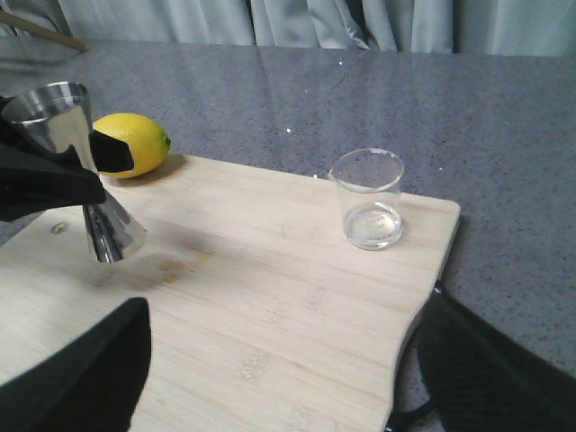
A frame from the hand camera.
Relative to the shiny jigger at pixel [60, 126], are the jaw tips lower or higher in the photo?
lower

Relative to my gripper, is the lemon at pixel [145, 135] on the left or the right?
left

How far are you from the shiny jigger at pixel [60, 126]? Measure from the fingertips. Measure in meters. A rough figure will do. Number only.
0.19

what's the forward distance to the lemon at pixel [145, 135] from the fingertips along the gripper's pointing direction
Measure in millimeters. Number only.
325

